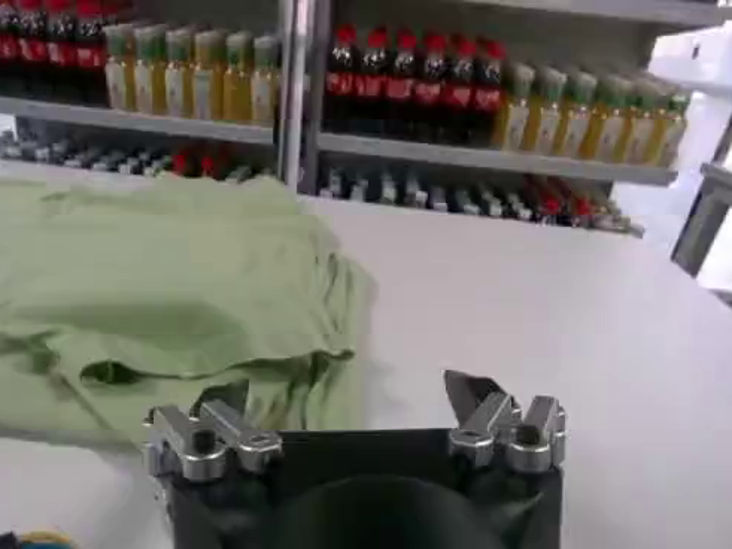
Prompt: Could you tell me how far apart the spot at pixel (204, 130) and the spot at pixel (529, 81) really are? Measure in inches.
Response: 30.9

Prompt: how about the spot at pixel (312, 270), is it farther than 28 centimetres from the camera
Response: yes

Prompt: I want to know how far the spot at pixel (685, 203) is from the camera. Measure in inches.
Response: 69.6

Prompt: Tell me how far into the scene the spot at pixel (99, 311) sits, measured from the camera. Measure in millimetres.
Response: 283

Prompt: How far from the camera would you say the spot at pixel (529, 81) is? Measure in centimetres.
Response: 117.8

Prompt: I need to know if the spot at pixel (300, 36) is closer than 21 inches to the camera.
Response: no

